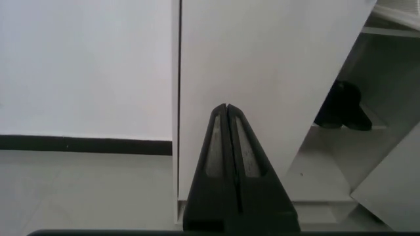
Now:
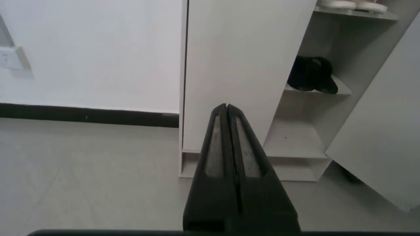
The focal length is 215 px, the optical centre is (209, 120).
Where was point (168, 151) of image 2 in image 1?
[161, 188]
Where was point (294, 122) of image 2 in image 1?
[311, 153]
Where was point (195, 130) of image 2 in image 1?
[191, 180]
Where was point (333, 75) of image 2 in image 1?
[361, 104]
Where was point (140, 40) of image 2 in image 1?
[125, 60]
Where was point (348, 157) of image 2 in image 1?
[384, 207]
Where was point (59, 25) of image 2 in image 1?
[25, 44]
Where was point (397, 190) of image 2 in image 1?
out of view
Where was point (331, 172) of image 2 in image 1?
[354, 212]
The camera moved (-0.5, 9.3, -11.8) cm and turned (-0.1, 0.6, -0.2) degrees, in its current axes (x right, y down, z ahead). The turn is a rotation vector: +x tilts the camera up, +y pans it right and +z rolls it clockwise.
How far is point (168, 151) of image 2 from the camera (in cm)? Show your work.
In image 1: (161, 188)
Lens distortion: small
Without the rotation = (161, 188) rotated by (0.1, -0.6, 0.2) degrees = (158, 188)
Disparity in y = 188 - 151 = 37 px
Pixels from centre = 188 - 120 = 68 px
Depth = (focal length × move down - pixels from centre × move ahead) / disparity = (215 × 9.3 - 68 × (-11.8)) / 37 = (1999.5 - (-802.4)) / 37 = 2801.9 / 37 = 75.7 cm
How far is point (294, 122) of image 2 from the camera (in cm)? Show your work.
In image 1: (311, 153)
Lens distortion: small
Without the rotation = (311, 153) rotated by (0.1, -0.6, 0.2) degrees = (308, 153)
Disparity in y = 153 - 122 = 31 px
Pixels from centre = 153 - 120 = 33 px
Depth = (focal length × move down - pixels from centre × move ahead) / disparity = (215 × 9.3 - 33 × (-11.8)) / 31 = (1999.5 - (-389.4)) / 31 = 2388.9 / 31 = 77.1 cm
